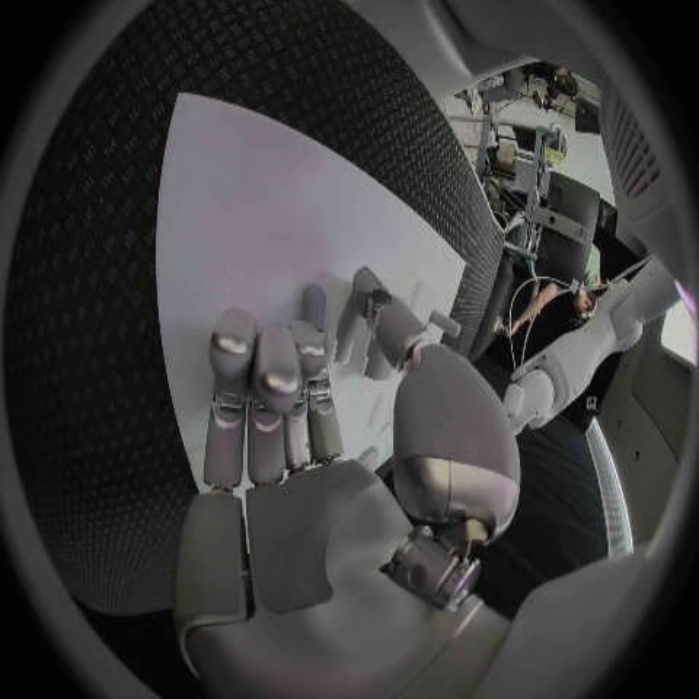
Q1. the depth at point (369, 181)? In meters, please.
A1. 0.125 meters.

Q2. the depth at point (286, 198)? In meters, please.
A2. 0.097 meters.

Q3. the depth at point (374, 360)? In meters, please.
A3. 0.170 meters.

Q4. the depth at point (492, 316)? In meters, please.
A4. 1.174 meters.

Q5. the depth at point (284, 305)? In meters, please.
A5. 0.124 meters.

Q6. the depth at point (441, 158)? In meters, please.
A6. 0.165 meters.

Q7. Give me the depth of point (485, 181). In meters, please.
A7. 0.851 meters.

